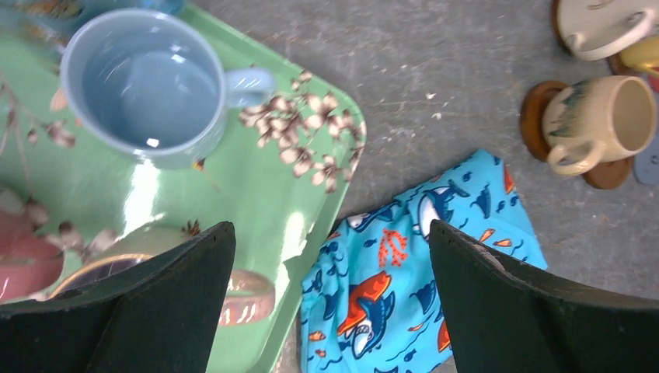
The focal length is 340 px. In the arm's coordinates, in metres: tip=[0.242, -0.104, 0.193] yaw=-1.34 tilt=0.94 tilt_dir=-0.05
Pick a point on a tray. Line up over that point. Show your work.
Tray: at (256, 202)
Spot straight below the gripper: (265, 209)
Error right in the image ≈ -0.008 m
Error up in the image ≈ 0.007 m
Image right, in the arm's axes = (cos(yaw), sin(yaw)) = (cos(-1.34), sin(-1.34)) = (0.229, -0.973)
Image up, in the arm's axes = (-sin(yaw), cos(yaw)) = (0.973, 0.229)
Move = error right · image right + error up · image up = -0.008 · (0.229, -0.973) + 0.007 · (0.973, 0.229) = (0.005, 0.009) m
New position = tip + move = (0.242, -0.104) + (0.005, 0.009) = (0.247, -0.095) m
Length of the move = √(0.005² + 0.009²) = 0.010 m
Lined up before the move (within 0.02 m)? 0.010 < 0.02, so yes
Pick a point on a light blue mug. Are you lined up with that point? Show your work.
Light blue mug: at (148, 85)
Spot straight below the gripper: (265, 209)
Error right in the image ≈ -0.099 m
Error up in the image ≈ 0.105 m
Image right, in the arm's axes = (cos(yaw), sin(yaw)) = (cos(-1.34), sin(-1.34)) = (0.229, -0.973)
Image up, in the arm's axes = (-sin(yaw), cos(yaw)) = (0.973, 0.229)
Move = error right · image right + error up · image up = -0.099 · (0.229, -0.973) + 0.105 · (0.973, 0.229) = (0.079, 0.120) m
New position = tip + move = (0.242, -0.104) + (0.079, 0.120) = (0.321, 0.016) m
Length of the move = √(0.079² + 0.120²) = 0.144 m
Lined up (within 0.02 m)? 0.144 ≥ 0.02, so no
